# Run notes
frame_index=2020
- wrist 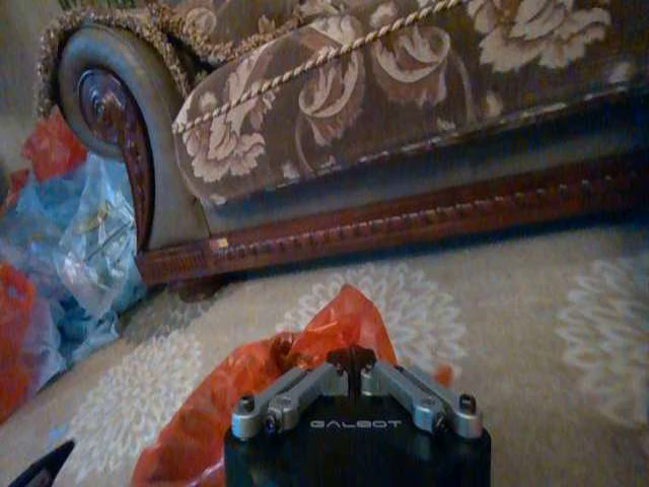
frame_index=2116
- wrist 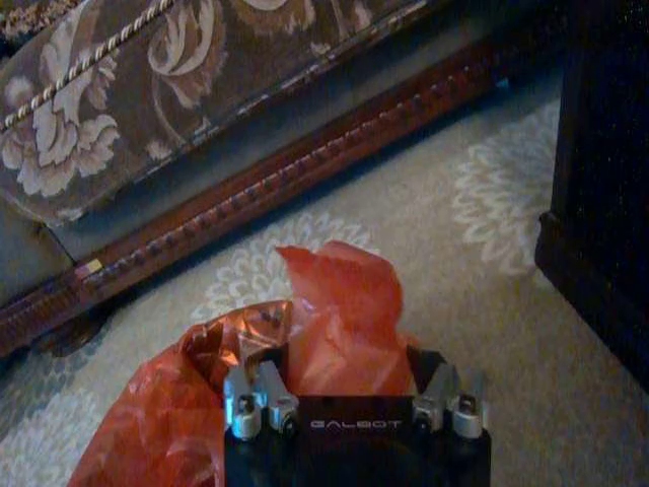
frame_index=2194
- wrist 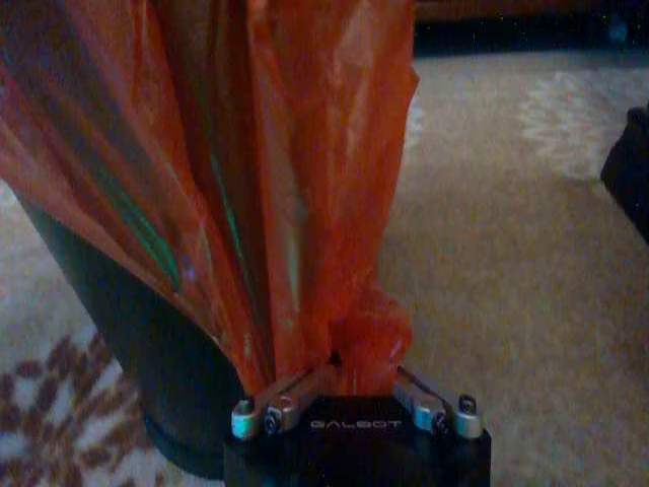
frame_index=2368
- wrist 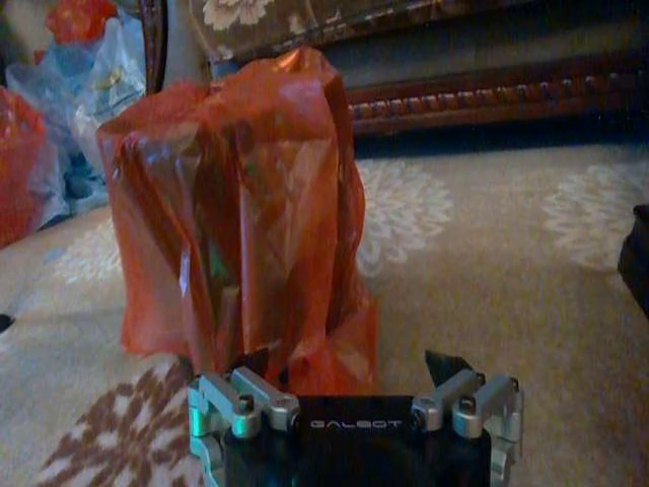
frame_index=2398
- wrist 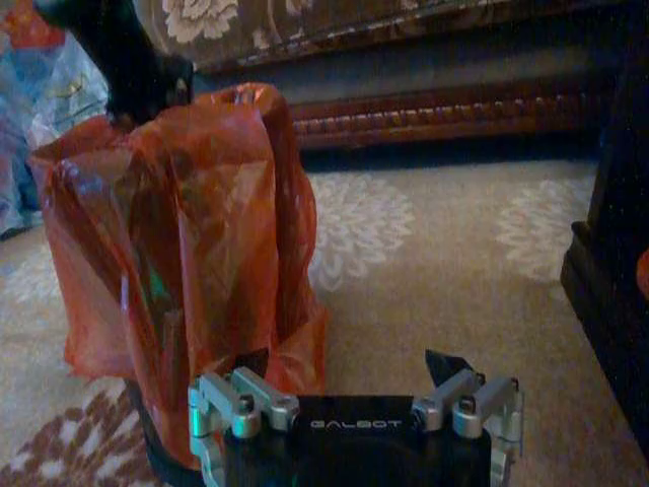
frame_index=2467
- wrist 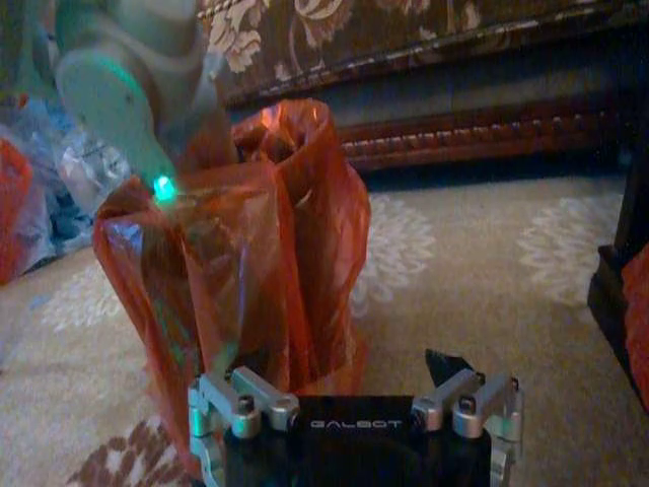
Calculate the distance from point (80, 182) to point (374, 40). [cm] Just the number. 92.8
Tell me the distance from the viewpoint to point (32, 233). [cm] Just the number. 94.8
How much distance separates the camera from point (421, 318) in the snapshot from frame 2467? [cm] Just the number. 54.0
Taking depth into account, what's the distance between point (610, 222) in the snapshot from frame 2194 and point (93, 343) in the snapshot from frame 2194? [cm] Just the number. 59.5
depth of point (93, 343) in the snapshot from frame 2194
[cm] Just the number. 34.5
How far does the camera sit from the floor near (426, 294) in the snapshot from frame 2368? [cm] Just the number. 49.5
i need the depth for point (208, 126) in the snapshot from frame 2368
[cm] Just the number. 22.6
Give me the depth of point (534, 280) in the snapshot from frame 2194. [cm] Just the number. 35.0
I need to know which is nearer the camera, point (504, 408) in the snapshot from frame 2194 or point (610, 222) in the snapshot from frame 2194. point (504, 408) in the snapshot from frame 2194
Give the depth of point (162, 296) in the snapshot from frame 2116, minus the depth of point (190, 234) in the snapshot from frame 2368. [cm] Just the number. 59.7
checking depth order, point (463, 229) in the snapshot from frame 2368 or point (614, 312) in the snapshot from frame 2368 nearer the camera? point (614, 312) in the snapshot from frame 2368
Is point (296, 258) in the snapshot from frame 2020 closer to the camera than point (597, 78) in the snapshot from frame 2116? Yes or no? no
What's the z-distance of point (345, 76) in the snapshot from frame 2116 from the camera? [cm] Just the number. 68.4
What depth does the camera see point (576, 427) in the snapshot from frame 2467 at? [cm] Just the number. 36.5
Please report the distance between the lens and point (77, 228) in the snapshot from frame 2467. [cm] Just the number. 106.2
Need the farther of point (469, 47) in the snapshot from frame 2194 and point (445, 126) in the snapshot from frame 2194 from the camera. point (469, 47) in the snapshot from frame 2194
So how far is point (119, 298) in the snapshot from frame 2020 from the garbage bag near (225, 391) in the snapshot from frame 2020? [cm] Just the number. 85.3
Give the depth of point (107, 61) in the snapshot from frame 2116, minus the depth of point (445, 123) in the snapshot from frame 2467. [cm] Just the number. -25.0
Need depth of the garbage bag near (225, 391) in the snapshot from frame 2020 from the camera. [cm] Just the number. 34.2
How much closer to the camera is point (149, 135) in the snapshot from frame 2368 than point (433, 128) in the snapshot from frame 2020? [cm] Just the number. 37.3
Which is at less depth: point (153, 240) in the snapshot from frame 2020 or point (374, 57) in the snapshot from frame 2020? point (374, 57) in the snapshot from frame 2020
